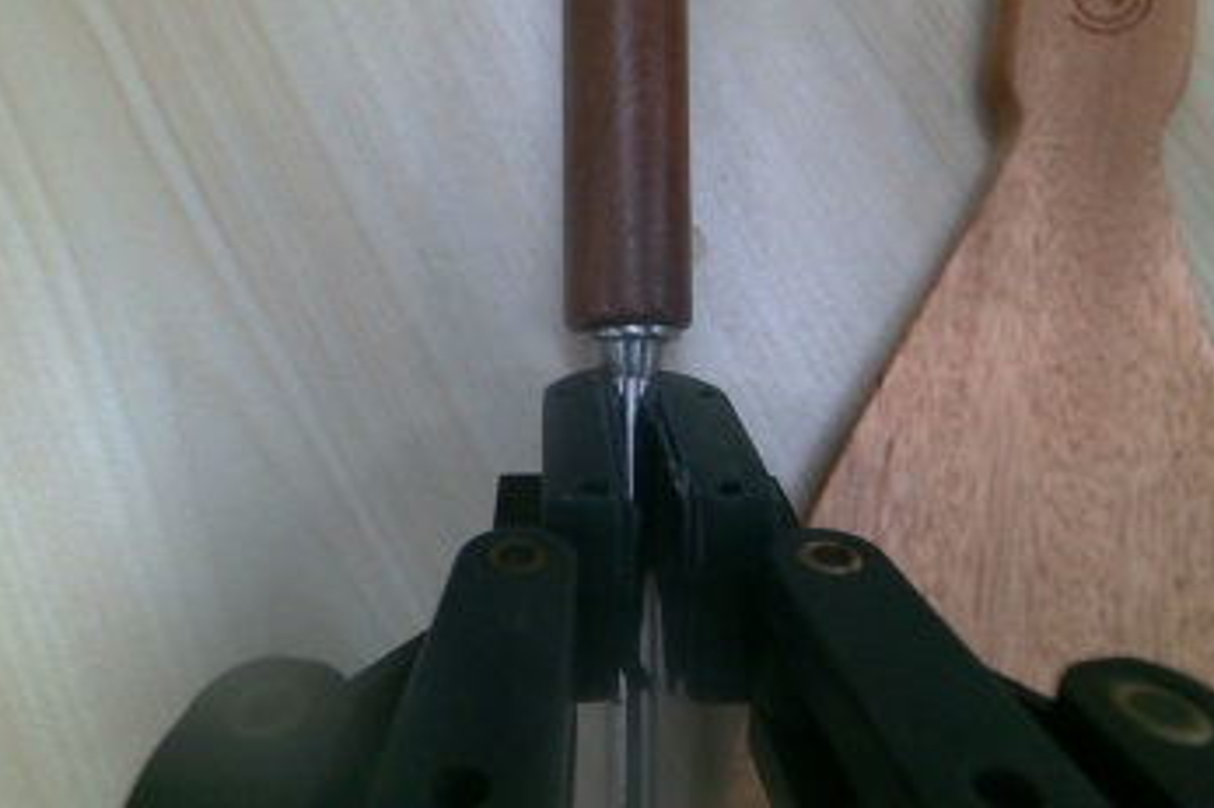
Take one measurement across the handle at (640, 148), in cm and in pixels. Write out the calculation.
Real size ≈ 1.5 cm
Edges: (563, 150), (685, 148)
Size in the image = √((685 − 563)² + (150 − 148)²) = 122 px
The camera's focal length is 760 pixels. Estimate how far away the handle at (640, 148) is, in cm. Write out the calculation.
Distance from the camera = focal length × real size ÷ size in the image = 760 × 1.5 ÷ 122 = 9.3 cm
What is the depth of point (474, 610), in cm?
6.4
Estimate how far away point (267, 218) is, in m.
0.120
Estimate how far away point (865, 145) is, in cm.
11.3
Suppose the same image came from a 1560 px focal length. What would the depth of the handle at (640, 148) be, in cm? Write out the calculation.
Distance from the camera = focal length × real size ÷ size in the image = 1560 × 1.5 ÷ 122 = 19.2 cm
